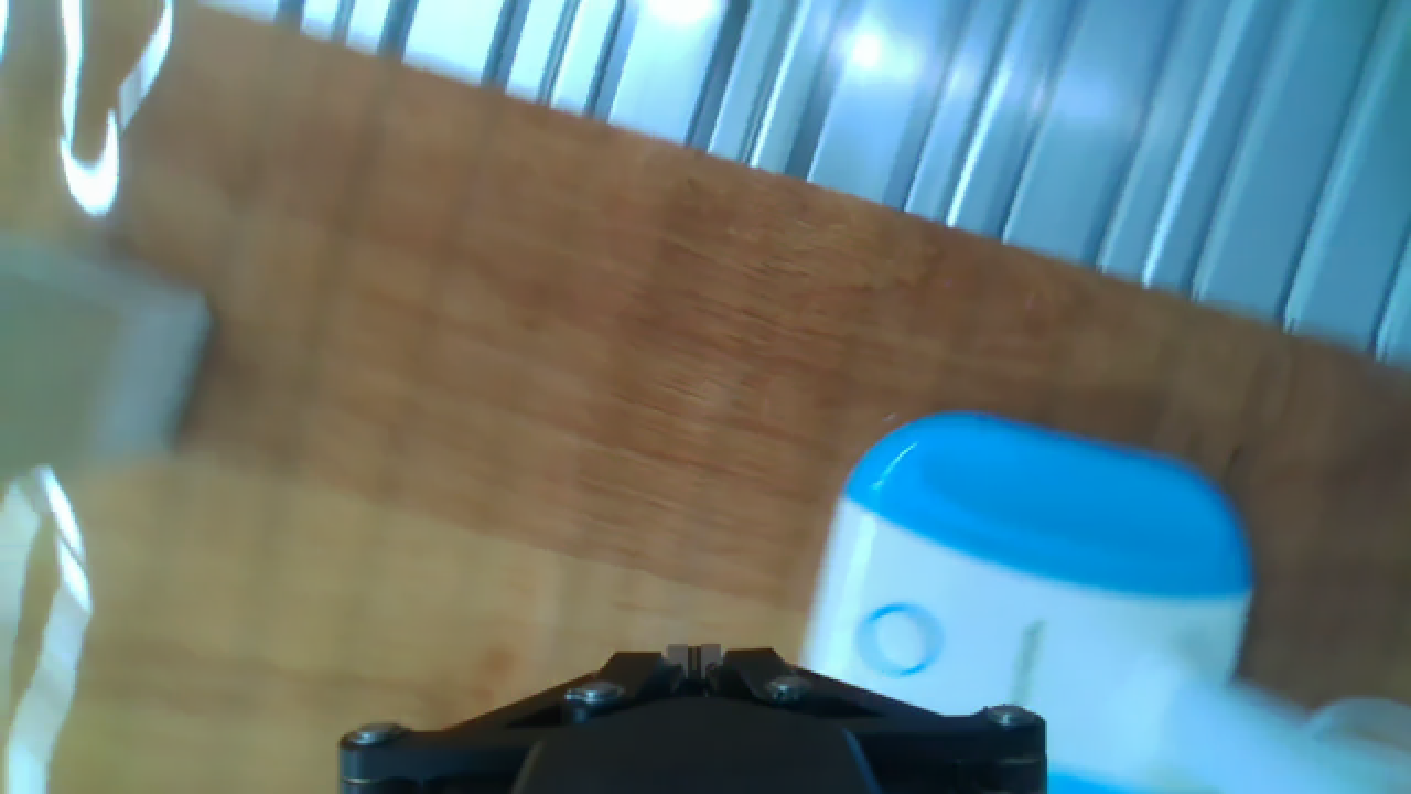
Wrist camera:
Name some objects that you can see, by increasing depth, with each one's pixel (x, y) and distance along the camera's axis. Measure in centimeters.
1. blue and white container: [971, 563]; 35.9 cm
2. corrugated metal panel: [1251, 157]; 37.9 cm

